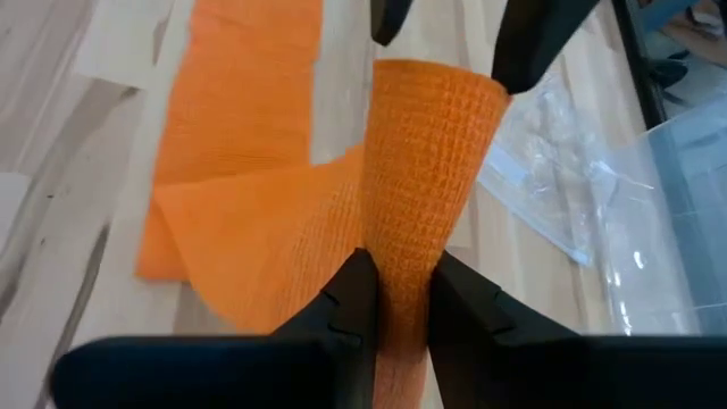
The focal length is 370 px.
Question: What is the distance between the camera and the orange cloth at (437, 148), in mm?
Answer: 76 mm

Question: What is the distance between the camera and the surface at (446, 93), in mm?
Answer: 74 mm

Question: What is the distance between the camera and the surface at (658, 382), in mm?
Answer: 35 mm

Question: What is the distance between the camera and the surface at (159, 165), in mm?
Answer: 236 mm

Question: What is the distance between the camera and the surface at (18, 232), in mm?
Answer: 197 mm

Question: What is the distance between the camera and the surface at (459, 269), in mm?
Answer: 86 mm

